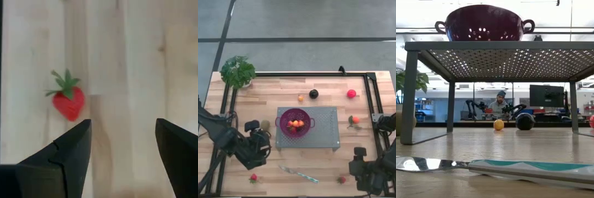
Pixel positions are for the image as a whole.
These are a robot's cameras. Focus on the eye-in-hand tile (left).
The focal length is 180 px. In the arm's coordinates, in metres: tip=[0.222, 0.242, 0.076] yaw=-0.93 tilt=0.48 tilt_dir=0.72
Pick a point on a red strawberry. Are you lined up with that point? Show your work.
Red strawberry: at (67, 99)
Spot straight below the gripper: (123, 124)
Gap right in the picture ≈ -0.053 m
Gap up in the picture ≈ 0.023 m
Picture right, in the arm's axes = (cos(yaw), sin(yaw)) = (cos(-0.93), sin(-0.93)) = (0.598, -0.802)
Picture up, in the arm's axes = (-sin(yaw), cos(yaw)) = (0.802, 0.598)
Move = gap right × picture right + gap up × picture up = -0.053 × (0.598, -0.802) + 0.023 × (0.802, 0.598) = (-0.013, 0.056) m
Goal = tip + move = (0.222, 0.242) + (-0.013, 0.056) = (0.209, 0.298) m
Length of the move = √((-0.013)² + 0.056²) = 0.057 m
Lined up (within 0.02 m)? 0.057 ≥ 0.02, so no
